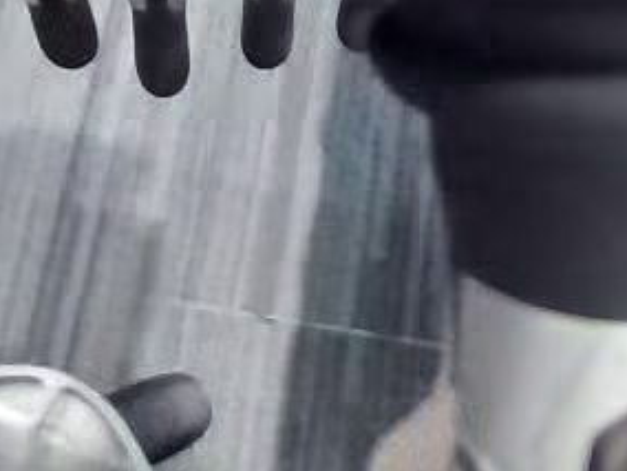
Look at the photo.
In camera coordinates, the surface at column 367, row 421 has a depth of 632 mm.
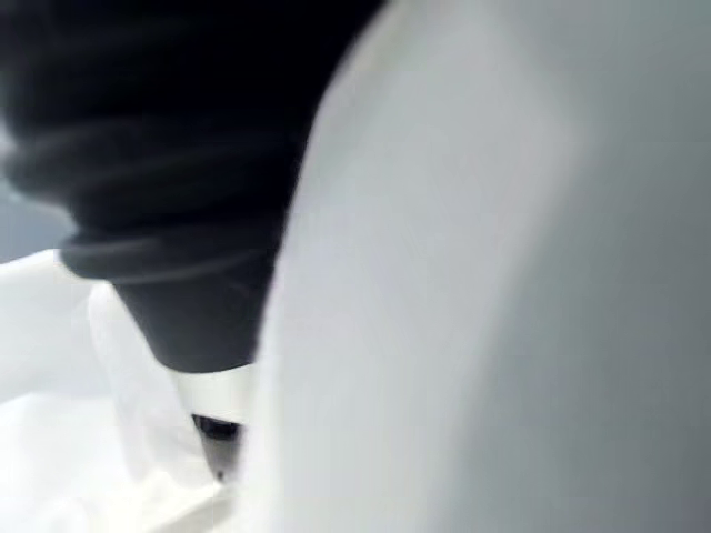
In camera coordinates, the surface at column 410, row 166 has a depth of 83 mm.
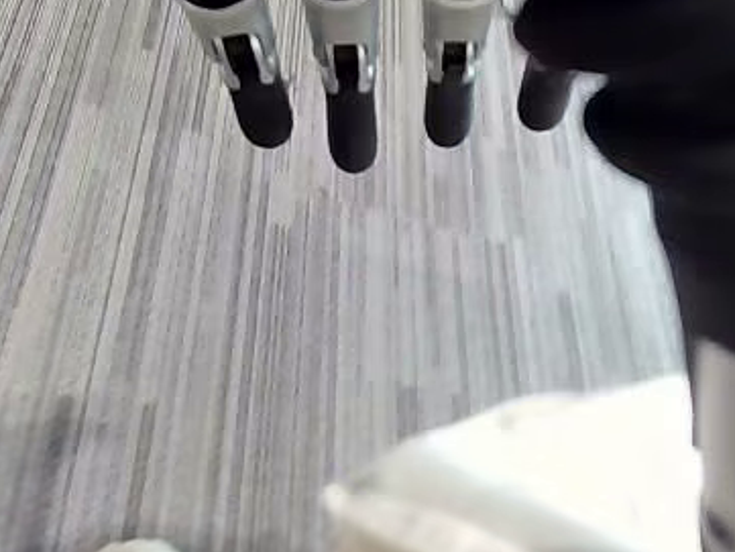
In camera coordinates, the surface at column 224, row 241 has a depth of 681 mm.
